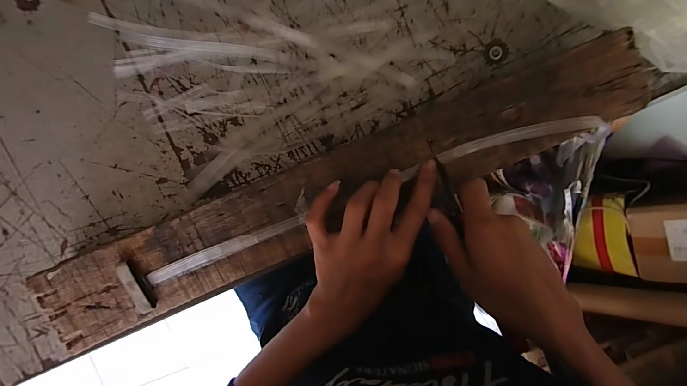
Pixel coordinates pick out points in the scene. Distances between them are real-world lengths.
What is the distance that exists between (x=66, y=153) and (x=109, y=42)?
0.108 meters

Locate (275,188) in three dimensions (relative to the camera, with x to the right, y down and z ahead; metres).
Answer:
(-0.054, -0.003, 0.258)

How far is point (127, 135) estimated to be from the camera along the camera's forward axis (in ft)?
0.971

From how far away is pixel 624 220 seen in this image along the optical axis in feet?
2.790

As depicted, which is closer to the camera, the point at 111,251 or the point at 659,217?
the point at 111,251

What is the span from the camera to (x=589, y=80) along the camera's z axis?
0.263 meters

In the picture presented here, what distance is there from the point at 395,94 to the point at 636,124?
3.292 feet

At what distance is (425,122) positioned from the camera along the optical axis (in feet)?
0.850

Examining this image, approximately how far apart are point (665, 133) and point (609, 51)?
2.884 feet

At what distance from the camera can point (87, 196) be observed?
300 mm

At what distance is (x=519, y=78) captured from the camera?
258mm

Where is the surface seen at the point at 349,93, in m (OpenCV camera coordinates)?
(0.006, -0.091, 0.299)

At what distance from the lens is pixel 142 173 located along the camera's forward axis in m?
0.299

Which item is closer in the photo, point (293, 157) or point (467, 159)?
point (467, 159)

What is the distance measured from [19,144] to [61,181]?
0.048 metres

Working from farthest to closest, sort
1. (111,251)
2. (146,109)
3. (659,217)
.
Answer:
(659,217), (146,109), (111,251)

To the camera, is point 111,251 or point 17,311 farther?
point 17,311

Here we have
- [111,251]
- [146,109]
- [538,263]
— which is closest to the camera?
[538,263]

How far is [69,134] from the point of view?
0.294 metres

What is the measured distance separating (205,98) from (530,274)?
0.296 m

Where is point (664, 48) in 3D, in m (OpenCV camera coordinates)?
(0.265, -0.120, 0.269)

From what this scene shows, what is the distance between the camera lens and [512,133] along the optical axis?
264mm

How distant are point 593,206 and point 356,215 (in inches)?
40.97
